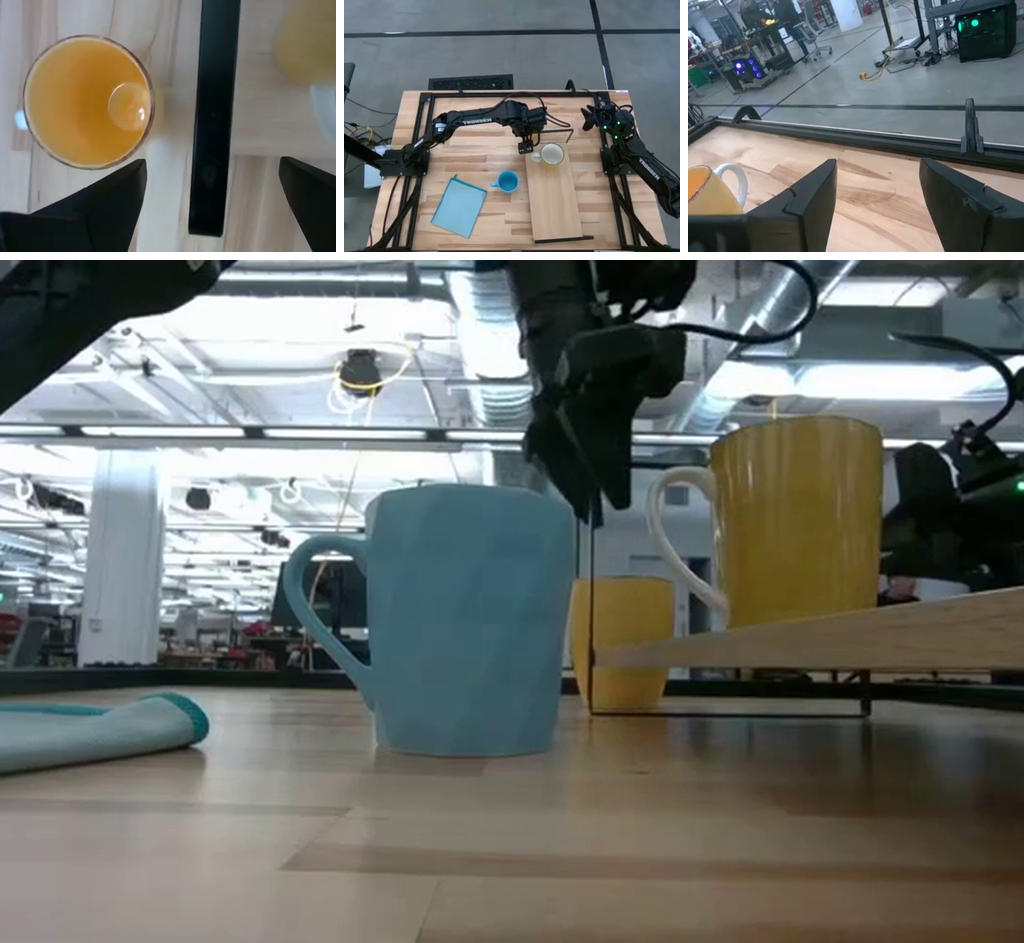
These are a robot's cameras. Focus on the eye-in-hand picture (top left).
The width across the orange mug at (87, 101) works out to eleven centimetres.
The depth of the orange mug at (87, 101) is nineteen centimetres.
